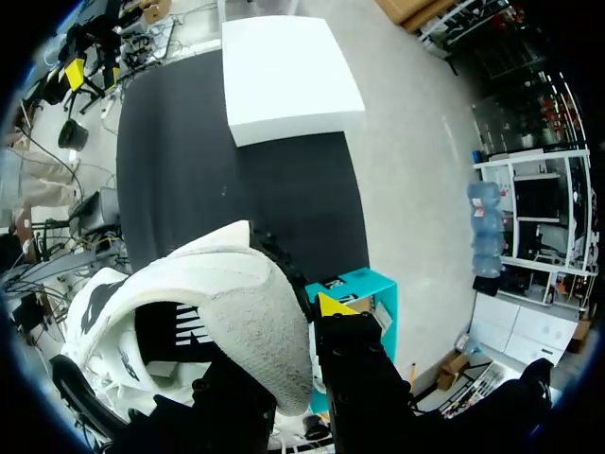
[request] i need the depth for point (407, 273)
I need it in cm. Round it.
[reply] 153 cm.
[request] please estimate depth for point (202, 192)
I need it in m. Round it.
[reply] 0.46 m.
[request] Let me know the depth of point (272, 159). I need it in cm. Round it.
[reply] 50 cm.
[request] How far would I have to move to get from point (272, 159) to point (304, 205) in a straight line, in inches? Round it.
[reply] 6 in.
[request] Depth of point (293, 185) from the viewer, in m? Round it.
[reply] 0.52 m.
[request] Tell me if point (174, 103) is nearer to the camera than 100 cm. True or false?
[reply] True.
